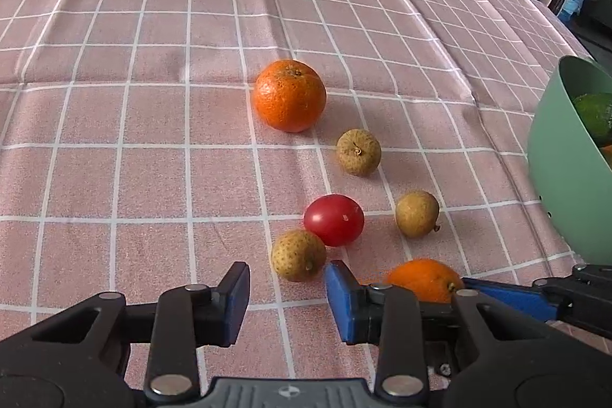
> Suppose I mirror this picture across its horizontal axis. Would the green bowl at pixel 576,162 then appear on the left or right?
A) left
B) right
B)
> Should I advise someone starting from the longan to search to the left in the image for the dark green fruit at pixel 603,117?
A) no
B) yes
A)
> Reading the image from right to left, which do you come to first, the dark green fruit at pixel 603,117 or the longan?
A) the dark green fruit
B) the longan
A)
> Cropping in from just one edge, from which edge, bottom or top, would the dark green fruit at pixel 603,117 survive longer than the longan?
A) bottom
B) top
A)
